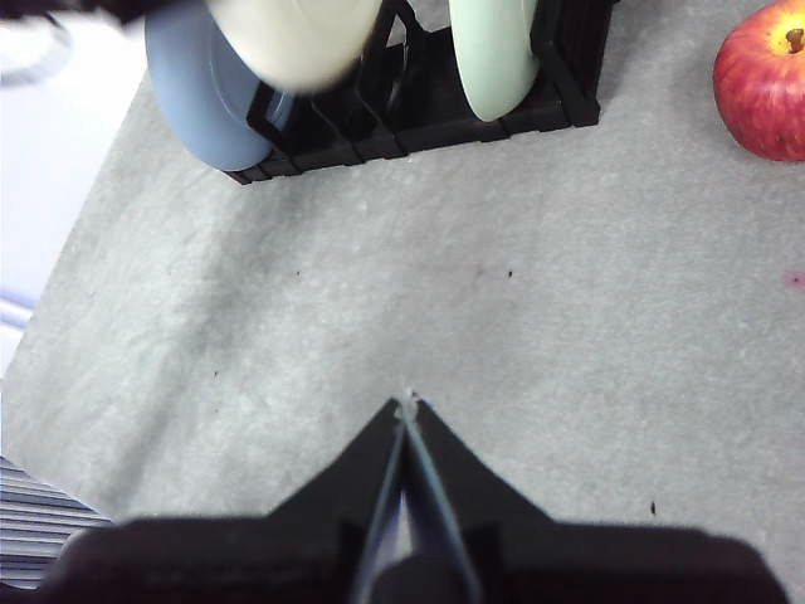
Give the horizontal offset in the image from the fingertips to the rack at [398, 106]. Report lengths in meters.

0.012 meters to the left.

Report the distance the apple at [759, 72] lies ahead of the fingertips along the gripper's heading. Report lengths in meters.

About 0.173 meters.

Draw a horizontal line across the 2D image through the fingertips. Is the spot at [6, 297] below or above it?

Above.

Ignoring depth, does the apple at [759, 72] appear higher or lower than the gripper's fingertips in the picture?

Higher.

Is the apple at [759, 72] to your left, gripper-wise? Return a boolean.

False

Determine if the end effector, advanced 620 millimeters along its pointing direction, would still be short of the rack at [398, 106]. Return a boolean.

False

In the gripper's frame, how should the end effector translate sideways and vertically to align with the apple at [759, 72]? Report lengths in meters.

0.164 meters to the right, 0.076 meters up.

